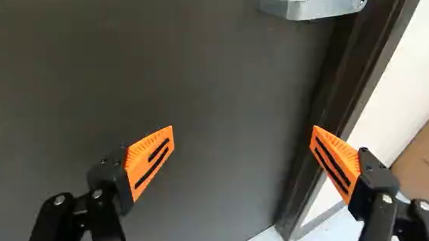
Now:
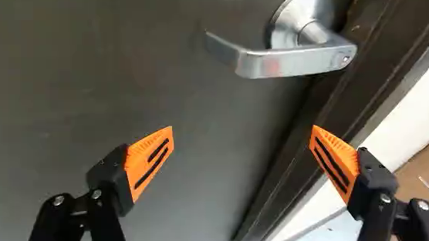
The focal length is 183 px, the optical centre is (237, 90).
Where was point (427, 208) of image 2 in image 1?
on the gripper
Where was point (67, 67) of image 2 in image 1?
[179, 28]
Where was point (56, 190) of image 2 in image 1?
hidden
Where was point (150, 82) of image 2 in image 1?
[224, 40]
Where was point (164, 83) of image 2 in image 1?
[232, 40]
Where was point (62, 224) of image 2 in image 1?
on the gripper
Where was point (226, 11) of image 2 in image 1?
out of view
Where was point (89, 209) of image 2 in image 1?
on the gripper
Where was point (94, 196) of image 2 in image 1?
on the gripper
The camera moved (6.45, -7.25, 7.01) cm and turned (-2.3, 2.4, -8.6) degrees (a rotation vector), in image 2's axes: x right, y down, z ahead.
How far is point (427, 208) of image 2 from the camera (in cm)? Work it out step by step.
In image 1: it moves with the camera, so can't triangulate
Depth by eye: about 9.5 cm
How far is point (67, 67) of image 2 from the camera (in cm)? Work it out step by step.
In image 1: (179, 28)
Lens distortion: small
Without the rotation = (179, 28) rotated by (2.3, -2.4, 8.6) degrees = (180, 10)
Parallax in x = 180 - 67 = 113 px
Pixels from centre = 180 - 237 = -57 px
Depth = (focal length * move right - pixels from centre * move ahead) / parallax = (183 * 6.45 - (-57) * 7.01) / 113 = (1180.35 - (-399.57)) / 113 = 1579.92 / 113 = 14.0 cm
